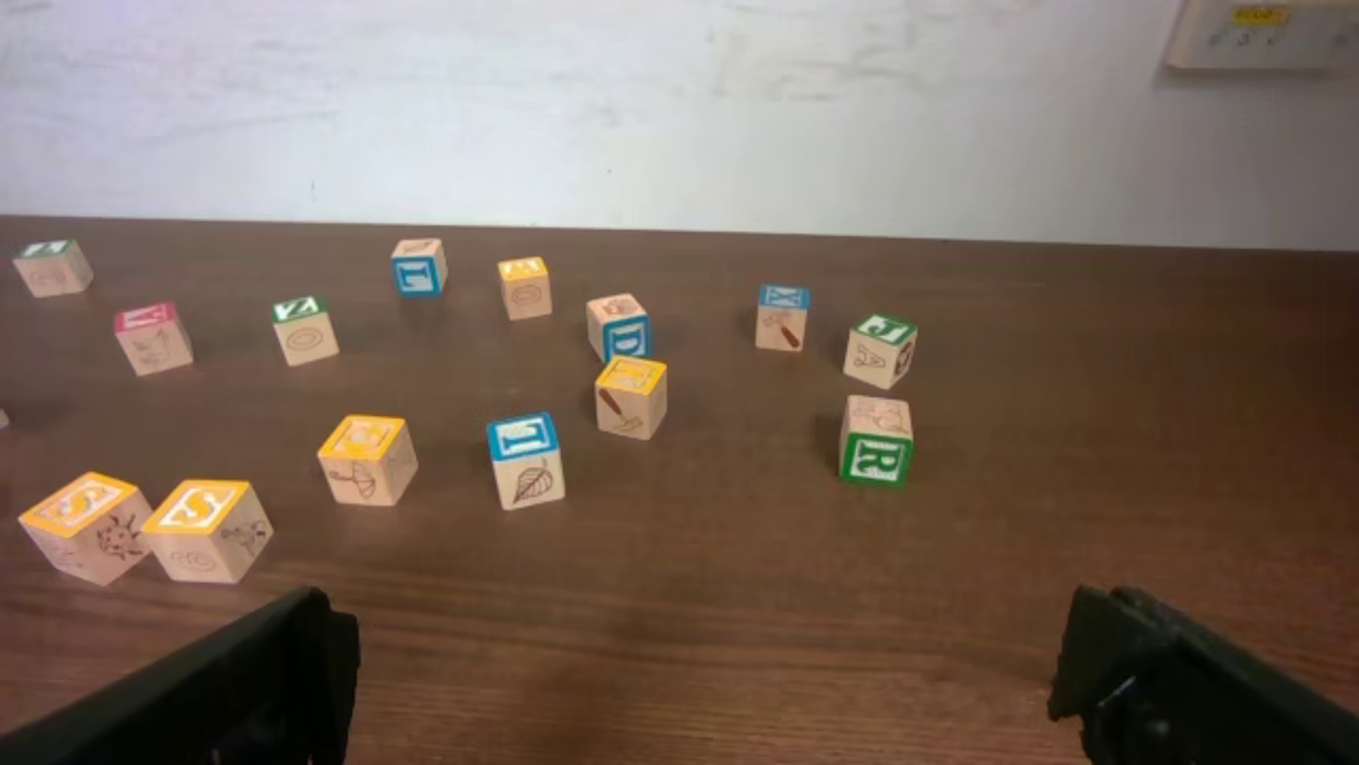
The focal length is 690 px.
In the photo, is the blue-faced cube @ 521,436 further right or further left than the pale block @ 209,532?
Right
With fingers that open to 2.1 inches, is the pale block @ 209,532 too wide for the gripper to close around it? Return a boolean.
False
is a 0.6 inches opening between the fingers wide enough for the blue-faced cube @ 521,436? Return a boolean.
False
